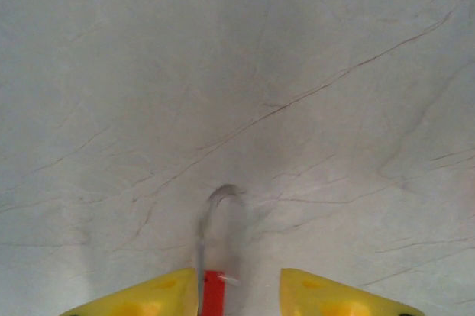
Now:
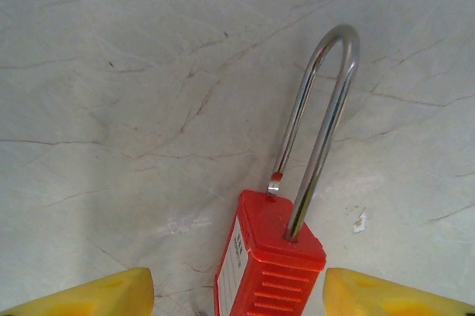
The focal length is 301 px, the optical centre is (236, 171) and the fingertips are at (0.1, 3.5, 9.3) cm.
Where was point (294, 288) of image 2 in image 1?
out of view
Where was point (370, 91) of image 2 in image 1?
[277, 198]
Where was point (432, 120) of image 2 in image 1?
[339, 213]
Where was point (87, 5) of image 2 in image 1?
[58, 167]
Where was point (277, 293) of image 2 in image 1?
out of view
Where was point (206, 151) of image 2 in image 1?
[158, 245]
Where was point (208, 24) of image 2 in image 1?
[138, 168]
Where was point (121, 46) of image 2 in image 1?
[84, 187]
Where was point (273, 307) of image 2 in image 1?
out of view
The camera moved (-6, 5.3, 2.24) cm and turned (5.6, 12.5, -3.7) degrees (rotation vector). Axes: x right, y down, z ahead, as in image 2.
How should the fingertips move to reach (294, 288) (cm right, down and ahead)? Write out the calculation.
In image 1: out of view, so can't triangulate
Estimated depth ≈ 8.2 cm
Right of the camera = (x − centre x) × depth / focal length = (294 − 236) × 8.2 / 301 = 1.6 cm
Down from the camera = (y − centre y) × depth / focal length = (288 − 171) × 8.2 / 301 = 3.2 cm
Offset = (right, down, depth) − fingertips = (1.6, 3.2, 8.2) − (0.1, 3.5, 9.3) = (1.5, -0.3, -1.1) cm
Would the fingertips close on that exact spot? yes
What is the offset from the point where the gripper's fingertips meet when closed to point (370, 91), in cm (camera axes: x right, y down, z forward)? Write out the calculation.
In image 1: (277, 198)
Lens distortion: small
Corrected for the turn = (277, 198) rotated by (-5.6, -12.5, 3.7) degrees = (208, 228)
Shift in x = 208 − 370 = -162 px
Pixels from centre = 208 − 236 = -28 px
Depth = (focal length × move right − pixels from centre × move ahead) / shift = (301 × (-6) − (-28) × 2.24) / (-162) = (-1806 − (-62.72)) / (-162) = -1743.28 / (-162) = 10.8 cm
Right of the camera = (x − centre x) × depth / focal length = (370 − 236) × 10.8 / 301 = 4.8 cm
Down from the camera = (y − centre y) × depth / focal length = (91 − 171) × 10.8 / 301 = -2.9 cm
Offset = (right, down, depth) − fingertips = (4.8, -2.9, 10.8) − (0.1, 3.5, 9.3) = (4.7, -6.4, 1.5) cm
Would the fingertips close on that exact spot? no
